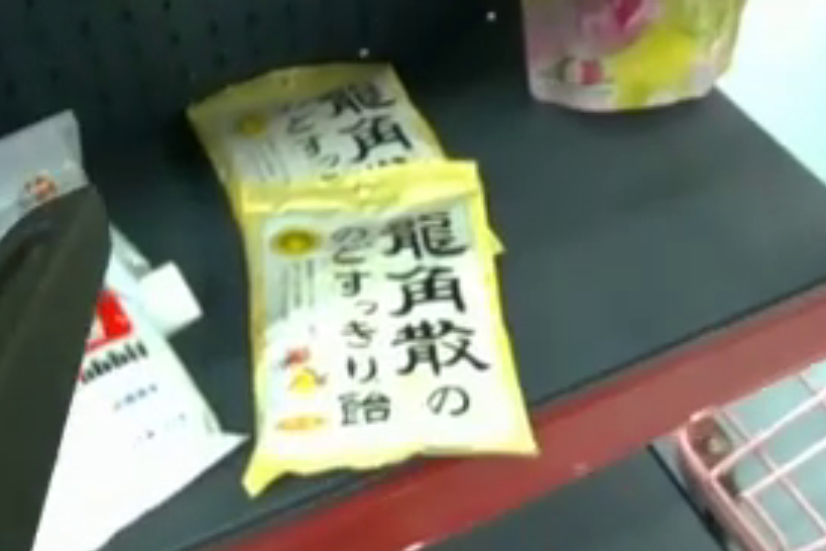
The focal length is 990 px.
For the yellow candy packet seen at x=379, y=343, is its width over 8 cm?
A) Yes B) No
A)
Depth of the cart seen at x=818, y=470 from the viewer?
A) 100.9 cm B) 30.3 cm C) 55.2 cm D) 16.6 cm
A)
